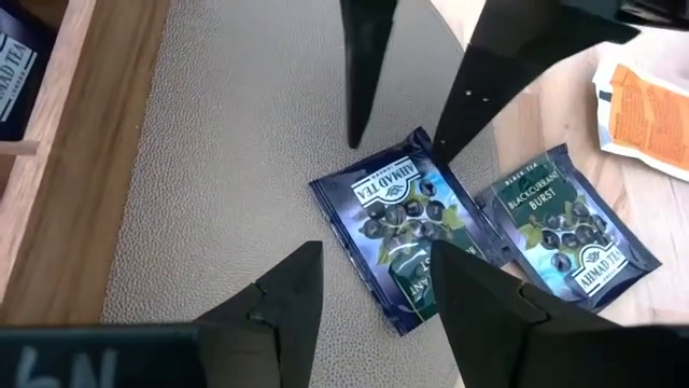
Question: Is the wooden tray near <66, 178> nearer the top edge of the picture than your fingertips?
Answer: Yes.

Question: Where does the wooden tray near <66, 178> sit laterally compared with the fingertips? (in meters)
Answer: My estimate is 0.102 m to the left.

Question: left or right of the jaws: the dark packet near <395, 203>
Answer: From what I can see, right.

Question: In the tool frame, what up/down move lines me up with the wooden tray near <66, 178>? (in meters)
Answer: Go 0.022 m up.

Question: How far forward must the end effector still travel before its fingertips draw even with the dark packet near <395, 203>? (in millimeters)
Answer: 53 mm from the fingertips.

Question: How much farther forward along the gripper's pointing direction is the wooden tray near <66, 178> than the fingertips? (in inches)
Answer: Close to 0.5 in.

